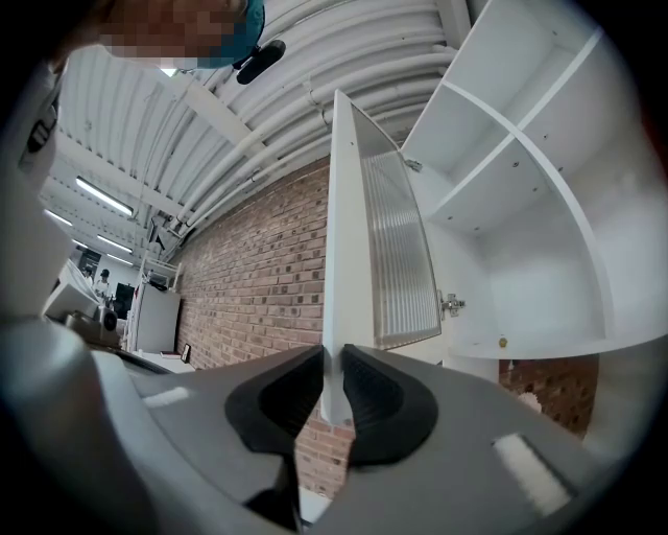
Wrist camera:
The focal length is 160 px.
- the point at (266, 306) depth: 34 inches
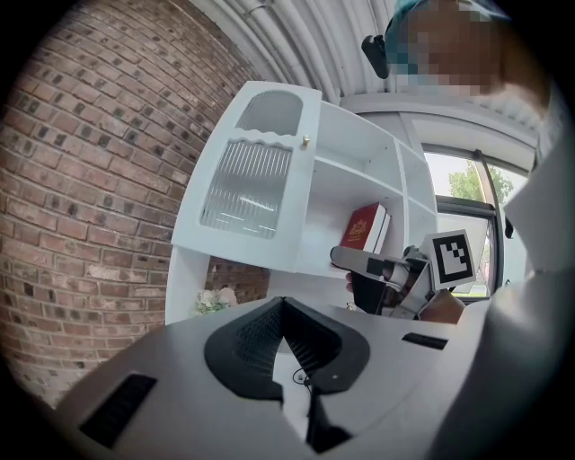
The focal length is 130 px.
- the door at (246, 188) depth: 12 inches
